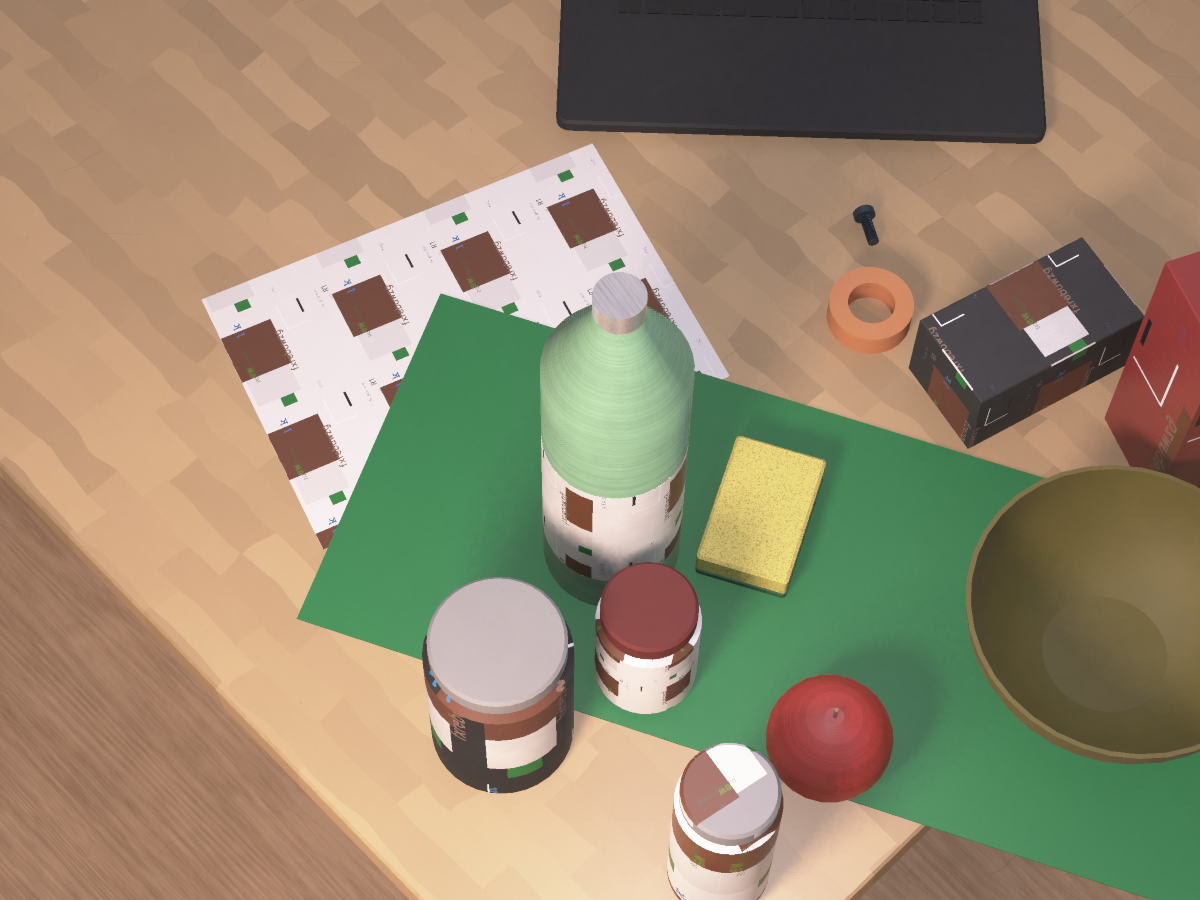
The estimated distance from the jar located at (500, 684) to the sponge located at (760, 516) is 26 centimeters.
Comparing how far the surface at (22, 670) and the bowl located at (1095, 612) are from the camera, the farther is the surface at (22, 670).
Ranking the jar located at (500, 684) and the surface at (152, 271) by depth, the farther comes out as the surface at (152, 271).
